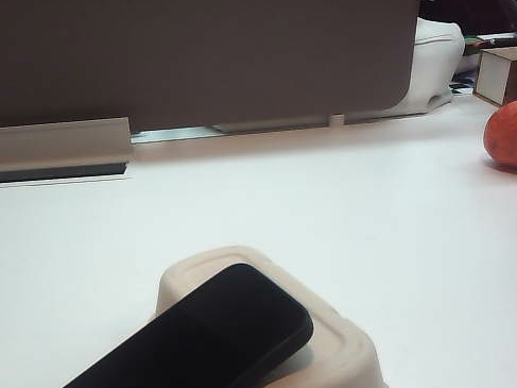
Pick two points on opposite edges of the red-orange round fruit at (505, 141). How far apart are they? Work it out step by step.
Physical span ≈ 7.1 cm
Endpoints: (505, 105), (505, 165)
Span in pixels = 165 − 105 = 60 px
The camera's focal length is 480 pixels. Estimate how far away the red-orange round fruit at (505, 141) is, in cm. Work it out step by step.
Depth = focal length × physical span / span in pixels = 480 × 7.1 / 60 = 56.8 cm
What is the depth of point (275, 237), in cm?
48.5
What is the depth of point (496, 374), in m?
0.31
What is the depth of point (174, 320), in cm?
28.2
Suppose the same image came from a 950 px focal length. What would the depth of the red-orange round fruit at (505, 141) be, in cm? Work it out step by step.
Depth = focal length × physical span / span in pixels = 950 × 7.1 / 60 = 112.4 cm
